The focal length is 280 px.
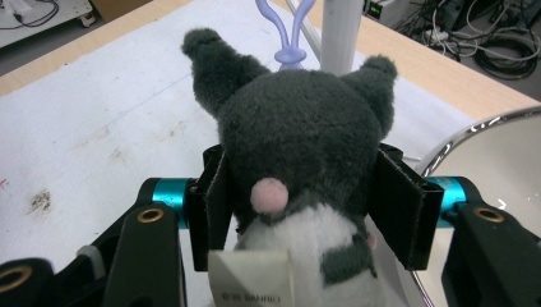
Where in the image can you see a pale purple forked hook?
[290, 56]

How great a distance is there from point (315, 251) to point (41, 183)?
0.959ft

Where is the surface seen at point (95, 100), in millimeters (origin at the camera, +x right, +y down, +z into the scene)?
(-195, -58, 306)

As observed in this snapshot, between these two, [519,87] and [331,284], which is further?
[519,87]

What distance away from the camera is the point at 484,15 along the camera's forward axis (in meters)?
1.239

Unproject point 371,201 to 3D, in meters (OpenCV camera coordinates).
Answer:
(0.033, 0.016, 0.089)

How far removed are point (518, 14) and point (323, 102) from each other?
62.87 inches

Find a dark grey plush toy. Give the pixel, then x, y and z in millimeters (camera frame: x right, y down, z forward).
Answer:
[300,120], at (8, -8, 70)

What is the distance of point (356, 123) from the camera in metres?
0.075

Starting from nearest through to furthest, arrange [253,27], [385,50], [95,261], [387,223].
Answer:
[95,261]
[387,223]
[385,50]
[253,27]

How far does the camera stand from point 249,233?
72 mm

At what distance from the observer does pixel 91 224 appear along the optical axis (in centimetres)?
22.7

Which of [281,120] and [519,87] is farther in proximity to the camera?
[519,87]

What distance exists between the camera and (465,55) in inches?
44.22

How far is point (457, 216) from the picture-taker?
67 millimetres

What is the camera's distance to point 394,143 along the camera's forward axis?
0.221 meters

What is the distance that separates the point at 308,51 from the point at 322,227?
0.916 feet

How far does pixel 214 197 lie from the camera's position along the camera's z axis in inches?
2.93

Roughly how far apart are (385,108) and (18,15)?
7.221 feet
